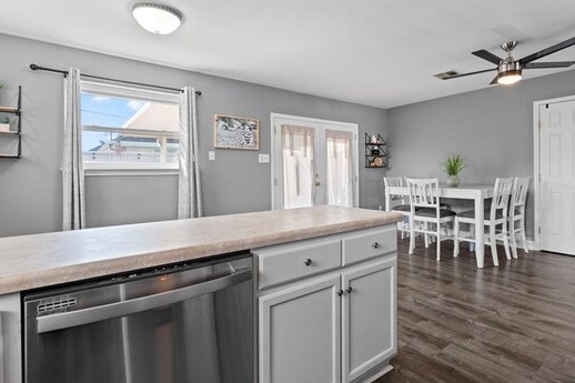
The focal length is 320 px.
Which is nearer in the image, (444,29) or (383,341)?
(383,341)

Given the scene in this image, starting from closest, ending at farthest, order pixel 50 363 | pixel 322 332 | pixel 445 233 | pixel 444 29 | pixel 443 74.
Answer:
pixel 50 363 < pixel 322 332 < pixel 444 29 < pixel 443 74 < pixel 445 233

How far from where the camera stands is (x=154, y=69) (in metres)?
3.82

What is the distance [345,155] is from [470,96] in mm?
2279

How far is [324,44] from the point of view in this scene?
318 centimetres

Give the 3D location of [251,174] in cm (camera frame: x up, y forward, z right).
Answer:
(24, 460, -50)

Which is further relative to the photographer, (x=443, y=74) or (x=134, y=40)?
(x=443, y=74)

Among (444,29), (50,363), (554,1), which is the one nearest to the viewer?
(50,363)

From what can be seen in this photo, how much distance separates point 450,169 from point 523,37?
6.24 feet

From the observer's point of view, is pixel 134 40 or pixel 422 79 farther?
pixel 422 79

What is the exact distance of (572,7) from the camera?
7.47ft

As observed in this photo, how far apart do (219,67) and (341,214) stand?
113 inches

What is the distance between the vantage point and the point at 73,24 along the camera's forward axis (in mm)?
2856

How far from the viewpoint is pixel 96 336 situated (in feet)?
3.30

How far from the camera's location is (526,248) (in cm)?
417

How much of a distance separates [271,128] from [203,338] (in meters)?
3.90

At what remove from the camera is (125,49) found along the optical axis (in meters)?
3.39

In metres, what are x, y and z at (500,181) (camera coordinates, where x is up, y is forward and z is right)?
(0.12, 3.61, 2.56)

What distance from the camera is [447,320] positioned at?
2373 millimetres

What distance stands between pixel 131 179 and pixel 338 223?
2924 mm

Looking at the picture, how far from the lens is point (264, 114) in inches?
186

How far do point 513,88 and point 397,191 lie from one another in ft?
7.57

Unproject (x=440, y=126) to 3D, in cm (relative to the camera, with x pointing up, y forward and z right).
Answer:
(116, 537, 272)
